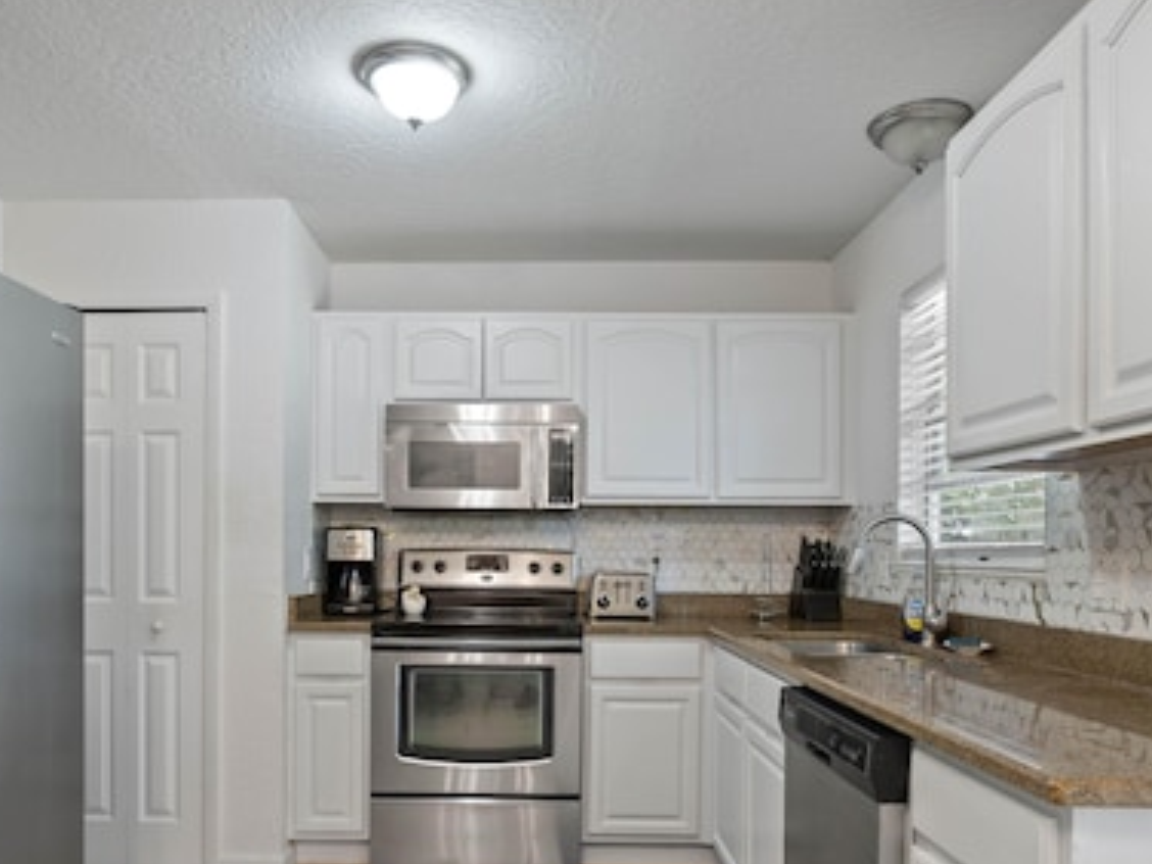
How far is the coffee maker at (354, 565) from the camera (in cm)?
349.2
